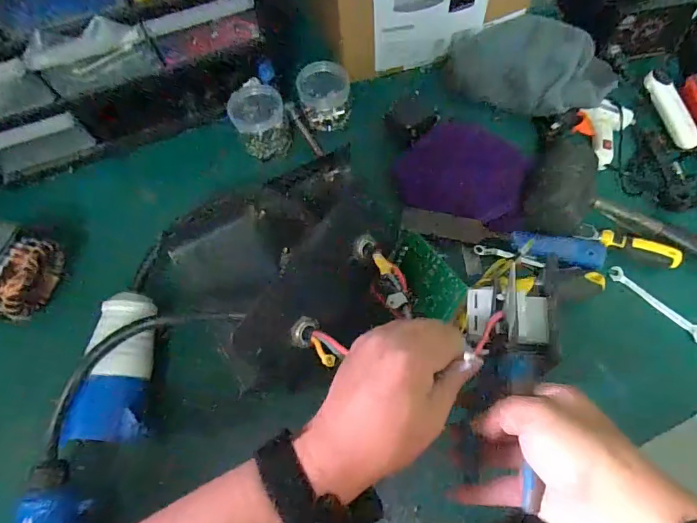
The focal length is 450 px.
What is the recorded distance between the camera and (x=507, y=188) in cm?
52.5

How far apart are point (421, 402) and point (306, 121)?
422mm

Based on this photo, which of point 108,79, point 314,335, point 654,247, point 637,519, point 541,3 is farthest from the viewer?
point 541,3

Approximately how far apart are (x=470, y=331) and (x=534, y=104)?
0.391m

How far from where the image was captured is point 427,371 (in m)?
0.263

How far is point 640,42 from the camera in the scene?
568mm

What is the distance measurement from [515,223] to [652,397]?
0.230 m

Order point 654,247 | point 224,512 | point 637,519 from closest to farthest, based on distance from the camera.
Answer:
point 637,519 < point 224,512 < point 654,247

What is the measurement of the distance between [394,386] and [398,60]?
48.7cm

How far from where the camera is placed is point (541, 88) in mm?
573

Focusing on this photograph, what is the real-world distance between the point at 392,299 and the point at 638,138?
41.4cm

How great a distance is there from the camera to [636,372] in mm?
442

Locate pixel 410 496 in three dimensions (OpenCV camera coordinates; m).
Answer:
(0.059, 0.220, 0.420)

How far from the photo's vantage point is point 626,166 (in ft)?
1.761

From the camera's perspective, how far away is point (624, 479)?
0.209 metres

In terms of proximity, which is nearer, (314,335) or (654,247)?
(314,335)

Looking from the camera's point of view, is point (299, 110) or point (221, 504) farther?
point (299, 110)

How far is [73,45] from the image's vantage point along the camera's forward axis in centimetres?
47.9

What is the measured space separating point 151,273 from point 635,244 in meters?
0.524

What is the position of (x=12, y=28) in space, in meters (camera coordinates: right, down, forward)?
(-0.300, -0.209, 0.441)

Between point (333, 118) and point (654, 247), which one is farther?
point (333, 118)

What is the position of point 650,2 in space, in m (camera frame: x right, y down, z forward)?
(0.391, -0.334, 0.546)

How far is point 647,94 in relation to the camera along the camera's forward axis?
551 millimetres
